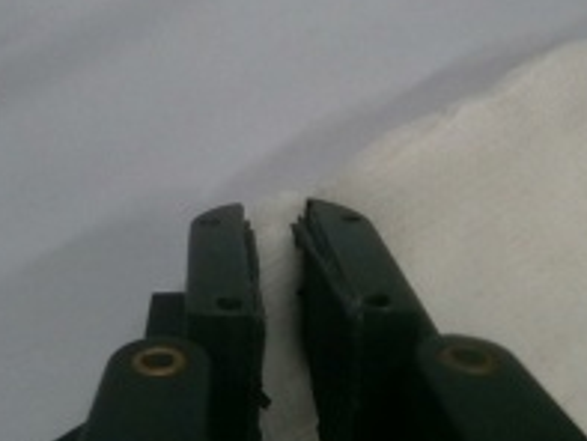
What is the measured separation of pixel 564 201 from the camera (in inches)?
4.21

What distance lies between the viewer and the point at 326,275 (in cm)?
8.2

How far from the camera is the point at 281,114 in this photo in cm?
13.6

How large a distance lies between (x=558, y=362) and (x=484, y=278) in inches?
0.59

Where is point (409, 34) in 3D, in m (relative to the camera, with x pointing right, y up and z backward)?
(0.026, 0.043, -0.155)

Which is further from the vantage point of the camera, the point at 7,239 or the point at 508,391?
the point at 7,239

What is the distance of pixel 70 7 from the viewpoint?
132 mm

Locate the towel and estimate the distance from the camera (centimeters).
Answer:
(543, 210), 10.5 centimeters

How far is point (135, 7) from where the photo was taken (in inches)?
5.40

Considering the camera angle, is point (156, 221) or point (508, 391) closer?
point (508, 391)

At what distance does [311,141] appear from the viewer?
13.5cm

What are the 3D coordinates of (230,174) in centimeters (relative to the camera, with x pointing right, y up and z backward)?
(-1.3, 0.9, -12.6)

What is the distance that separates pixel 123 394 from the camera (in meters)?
0.06

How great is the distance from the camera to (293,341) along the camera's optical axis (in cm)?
9.7

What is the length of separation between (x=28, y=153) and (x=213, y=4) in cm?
5.5

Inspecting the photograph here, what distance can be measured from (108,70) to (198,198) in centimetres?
3.3

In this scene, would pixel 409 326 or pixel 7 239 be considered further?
pixel 7 239
